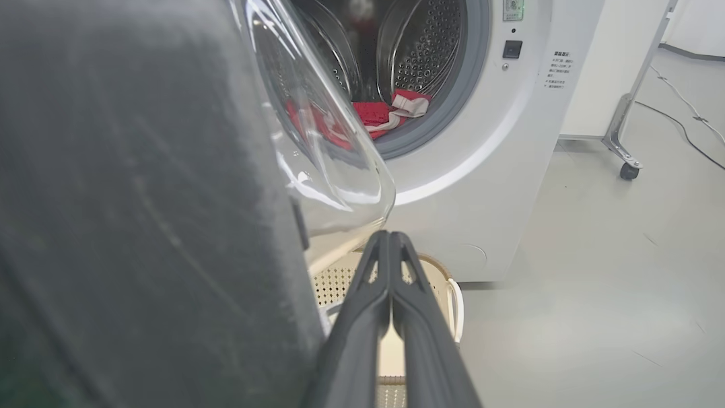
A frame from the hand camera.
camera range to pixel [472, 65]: 39.2 cm
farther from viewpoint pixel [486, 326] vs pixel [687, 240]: Pixel [687, 240]
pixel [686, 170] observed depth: 95.9 cm
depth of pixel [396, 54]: 66.8 cm
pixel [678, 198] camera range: 85.1 cm
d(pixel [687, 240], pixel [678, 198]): 19.5 cm
